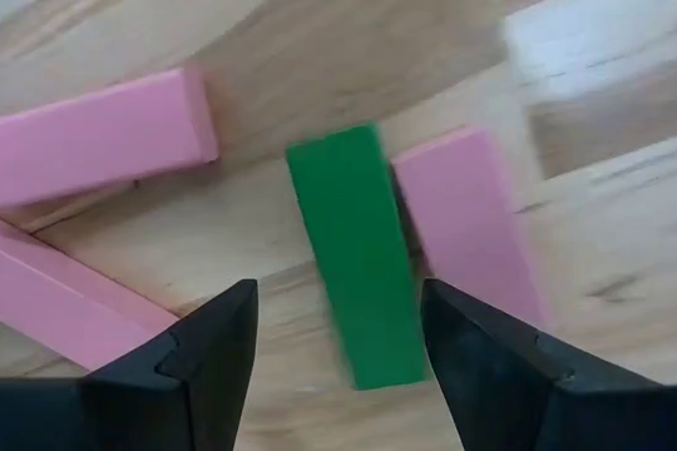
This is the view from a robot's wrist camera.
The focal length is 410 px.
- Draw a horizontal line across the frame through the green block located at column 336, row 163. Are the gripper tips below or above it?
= below
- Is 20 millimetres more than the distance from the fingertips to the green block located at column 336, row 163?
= no
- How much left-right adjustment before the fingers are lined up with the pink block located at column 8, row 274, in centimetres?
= left by 10.5
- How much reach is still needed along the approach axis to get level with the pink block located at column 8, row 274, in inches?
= 0.7
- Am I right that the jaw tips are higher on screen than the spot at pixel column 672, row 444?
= yes
